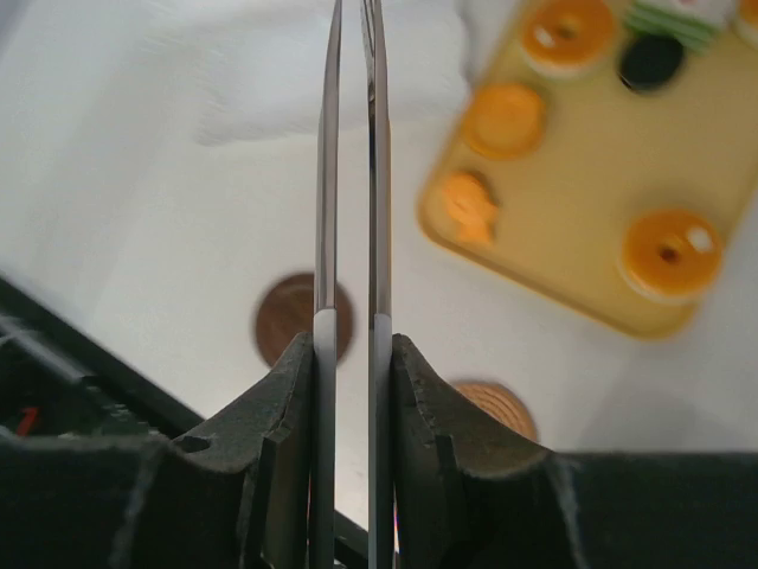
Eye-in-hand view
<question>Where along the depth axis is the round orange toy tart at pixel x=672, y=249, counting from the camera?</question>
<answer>about 35.9 centimetres</answer>
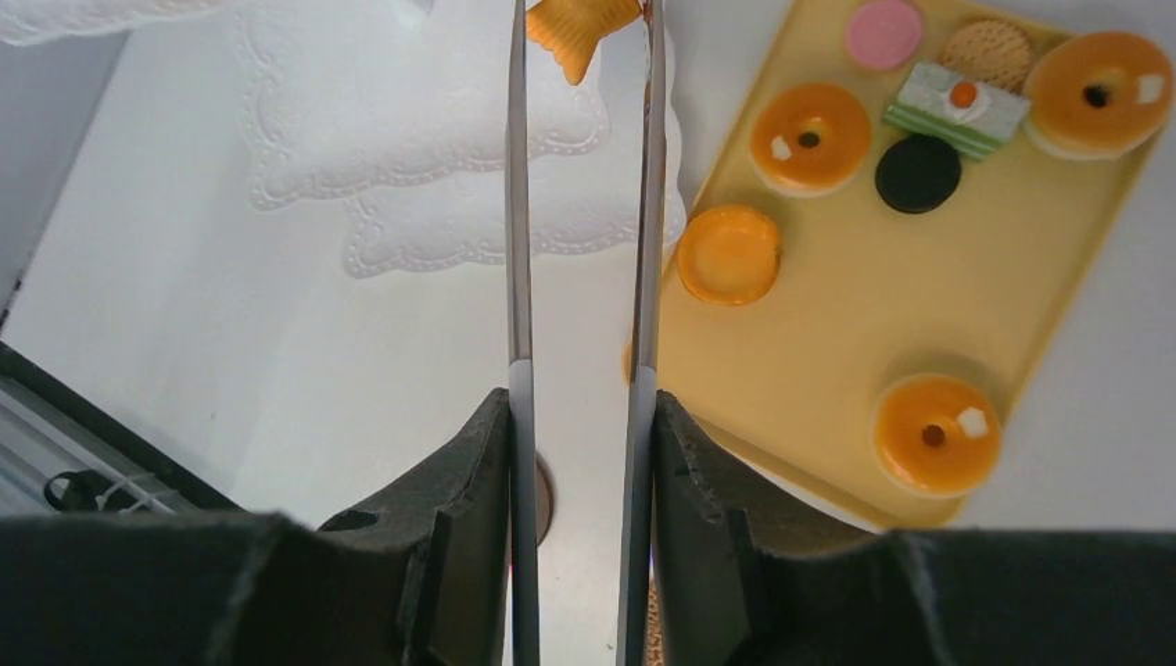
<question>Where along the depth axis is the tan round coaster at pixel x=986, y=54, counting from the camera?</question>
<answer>about 35.0 centimetres</answer>
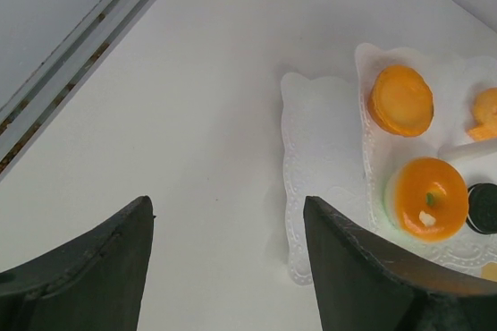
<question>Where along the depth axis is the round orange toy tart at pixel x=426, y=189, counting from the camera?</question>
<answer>about 30.3 centimetres</answer>
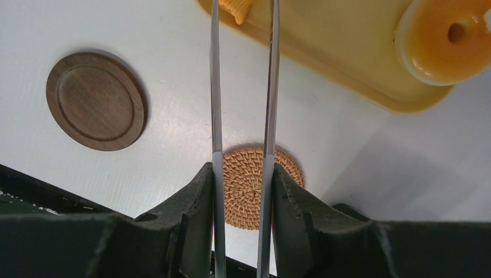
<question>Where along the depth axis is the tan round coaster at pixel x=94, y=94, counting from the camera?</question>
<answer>about 21.7 centimetres</answer>
